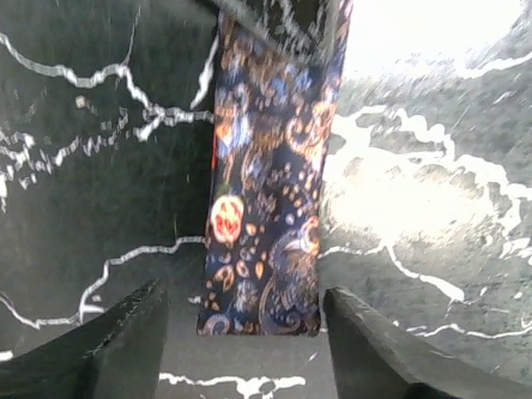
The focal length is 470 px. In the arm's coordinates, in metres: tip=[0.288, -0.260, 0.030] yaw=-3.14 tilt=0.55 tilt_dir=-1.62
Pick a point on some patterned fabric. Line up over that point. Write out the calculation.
Patterned fabric: pixel (274, 106)
Going straight down, the gripper lands at: (248, 296)
Error right in the image ~ 0.007 m
Error up in the image ~ 0.058 m
Image right, in the arm's axes = (cos(yaw), sin(yaw)) = (cos(-3.14), sin(-3.14)) = (-1.000, -0.002)
Image up, in the arm's axes = (-sin(yaw), cos(yaw)) = (0.002, -1.000)
Move = error right * image right + error up * image up = 0.007 * (-1.000, -0.002) + 0.058 * (0.002, -1.000) = (-0.007, -0.058) m
Target = tip + move = (0.288, -0.260) + (-0.007, -0.058) = (0.281, -0.318) m
Length of the move = sqrt((-0.007)**2 + (-0.058)**2) = 0.058 m
Already lined up (within 0.02 m)? 0.058 >= 0.02, so no
